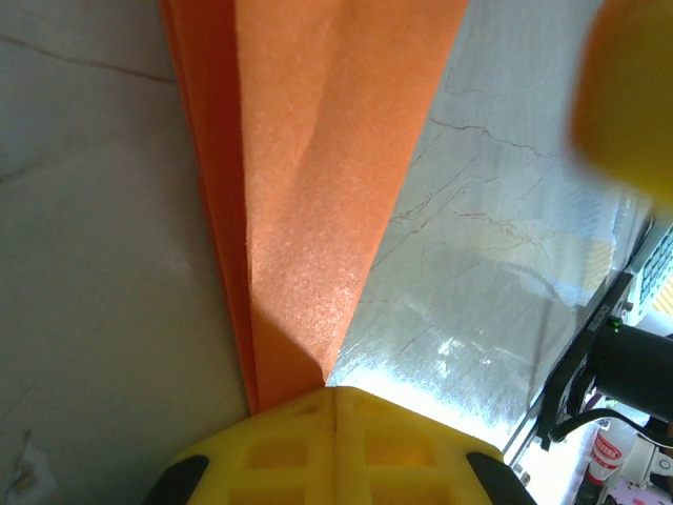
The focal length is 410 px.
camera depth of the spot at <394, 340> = 11 cm.
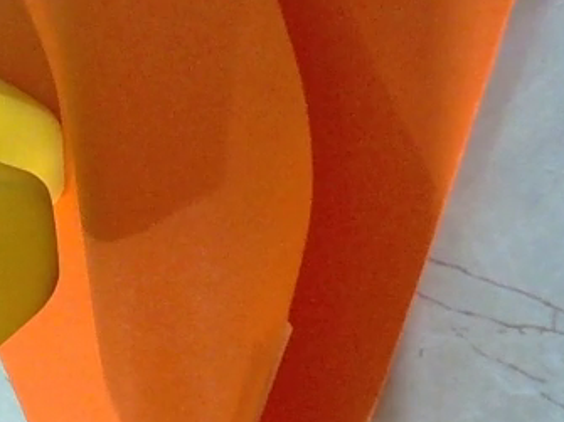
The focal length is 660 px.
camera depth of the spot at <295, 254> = 8 cm.
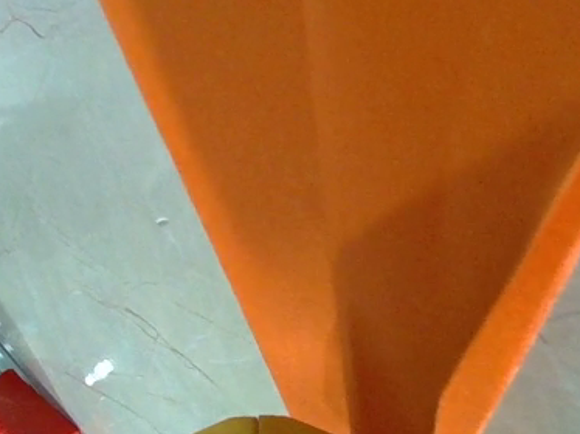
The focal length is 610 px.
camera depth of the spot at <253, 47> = 8 cm.
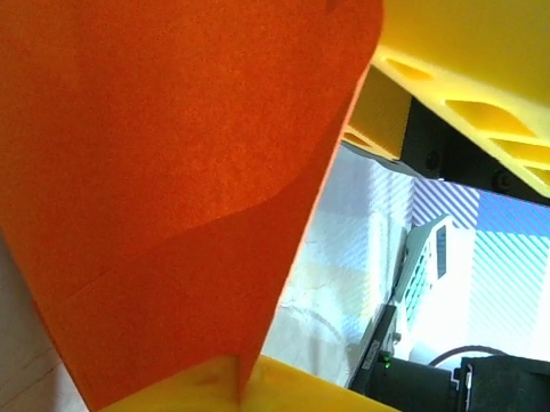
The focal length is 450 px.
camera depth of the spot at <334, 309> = 28 cm.
